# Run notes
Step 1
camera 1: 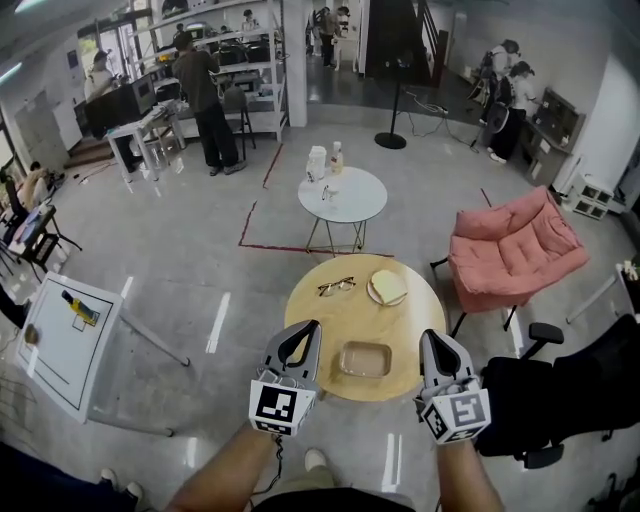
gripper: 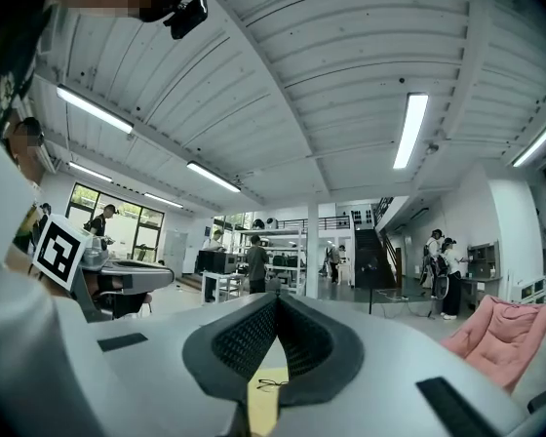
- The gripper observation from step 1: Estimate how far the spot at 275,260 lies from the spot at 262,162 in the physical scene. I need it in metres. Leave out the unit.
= 2.1
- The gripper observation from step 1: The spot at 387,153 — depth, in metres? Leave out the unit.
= 2.0
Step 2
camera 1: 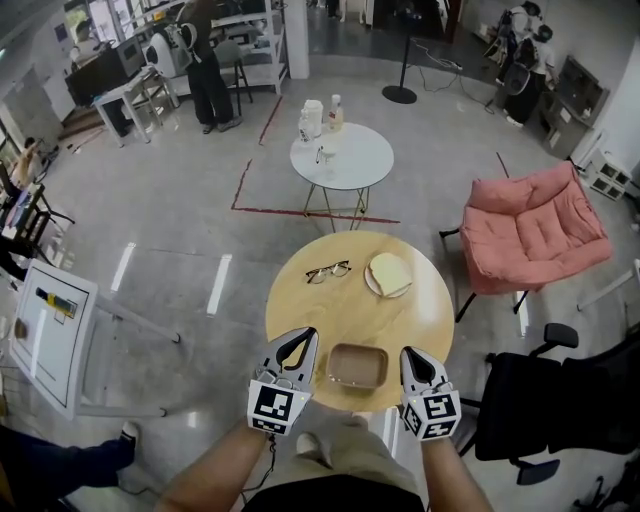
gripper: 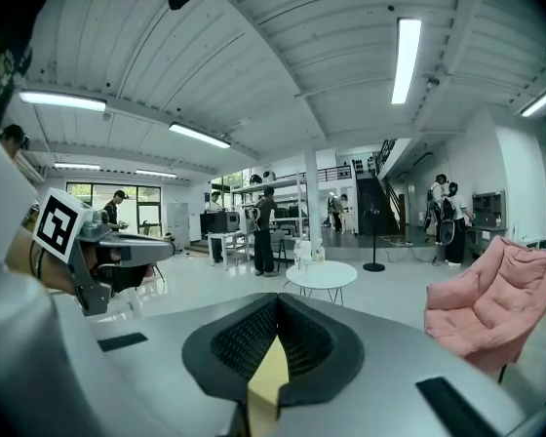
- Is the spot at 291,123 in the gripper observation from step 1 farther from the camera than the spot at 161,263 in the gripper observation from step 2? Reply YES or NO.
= NO
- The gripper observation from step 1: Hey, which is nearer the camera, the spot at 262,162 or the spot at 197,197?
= spot at 262,162
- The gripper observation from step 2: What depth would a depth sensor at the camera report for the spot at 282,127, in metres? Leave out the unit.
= 2.8
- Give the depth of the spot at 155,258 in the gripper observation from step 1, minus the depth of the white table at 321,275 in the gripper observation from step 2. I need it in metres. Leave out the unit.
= 4.1
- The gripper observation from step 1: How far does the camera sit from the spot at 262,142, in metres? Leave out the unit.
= 2.2
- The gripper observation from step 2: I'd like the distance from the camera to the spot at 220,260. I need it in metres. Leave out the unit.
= 3.6
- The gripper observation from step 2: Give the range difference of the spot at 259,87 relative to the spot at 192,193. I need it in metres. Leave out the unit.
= -4.0
